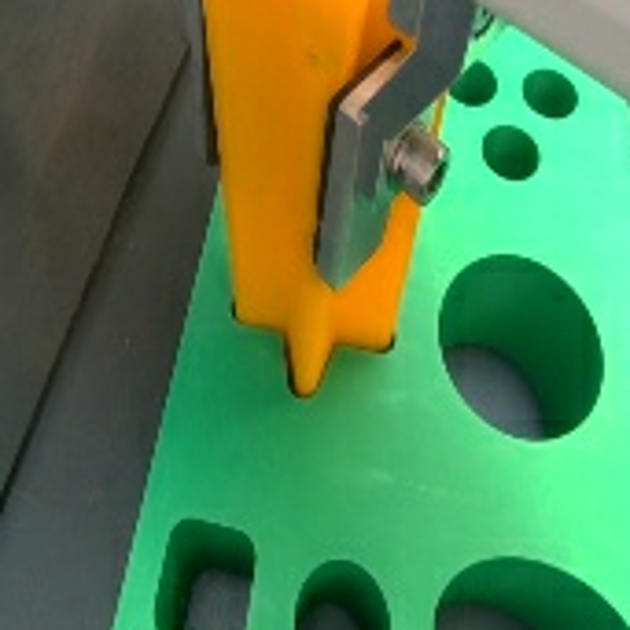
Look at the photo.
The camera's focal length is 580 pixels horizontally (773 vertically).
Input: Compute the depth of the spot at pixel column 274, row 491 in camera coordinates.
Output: about 17.1 cm
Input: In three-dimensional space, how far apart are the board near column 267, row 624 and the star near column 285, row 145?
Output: about 9.5 cm
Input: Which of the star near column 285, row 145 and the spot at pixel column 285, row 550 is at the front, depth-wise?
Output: the star near column 285, row 145
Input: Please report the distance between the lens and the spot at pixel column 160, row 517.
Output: about 16.7 cm
